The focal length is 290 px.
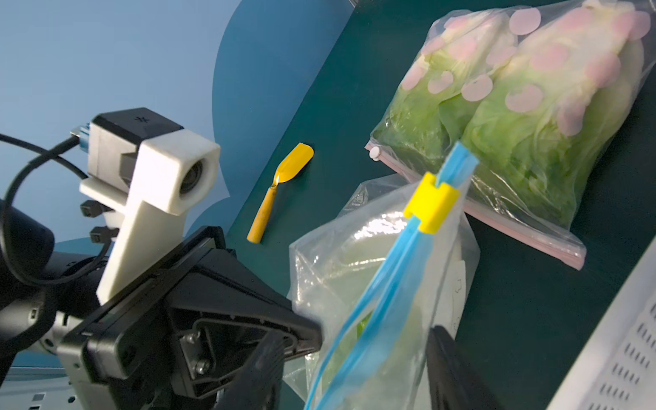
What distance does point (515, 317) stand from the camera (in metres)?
0.24

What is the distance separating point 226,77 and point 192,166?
1.908 ft

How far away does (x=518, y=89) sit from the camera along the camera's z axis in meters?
0.21

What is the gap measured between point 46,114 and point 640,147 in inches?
31.67

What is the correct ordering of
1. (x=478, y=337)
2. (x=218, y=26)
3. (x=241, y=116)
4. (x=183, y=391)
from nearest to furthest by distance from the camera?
(x=183, y=391), (x=478, y=337), (x=218, y=26), (x=241, y=116)

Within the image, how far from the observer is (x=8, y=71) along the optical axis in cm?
47.8

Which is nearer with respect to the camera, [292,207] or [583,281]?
[583,281]

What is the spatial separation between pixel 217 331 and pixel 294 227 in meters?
0.35

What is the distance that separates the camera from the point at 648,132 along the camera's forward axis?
211 mm

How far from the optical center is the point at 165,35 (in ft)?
1.83

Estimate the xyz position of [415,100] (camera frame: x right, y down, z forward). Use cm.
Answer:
(9.0, -10.1, 28.3)

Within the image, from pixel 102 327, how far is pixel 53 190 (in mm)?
590

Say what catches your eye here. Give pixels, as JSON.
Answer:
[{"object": "yellow slider", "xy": [431, 206]}]

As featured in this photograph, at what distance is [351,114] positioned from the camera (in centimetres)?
51.3

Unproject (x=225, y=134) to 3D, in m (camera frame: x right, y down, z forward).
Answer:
(-0.235, -0.154, 0.670)

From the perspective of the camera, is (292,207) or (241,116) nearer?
(292,207)

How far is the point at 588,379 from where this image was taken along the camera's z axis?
13.8 centimetres

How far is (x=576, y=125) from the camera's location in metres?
0.20
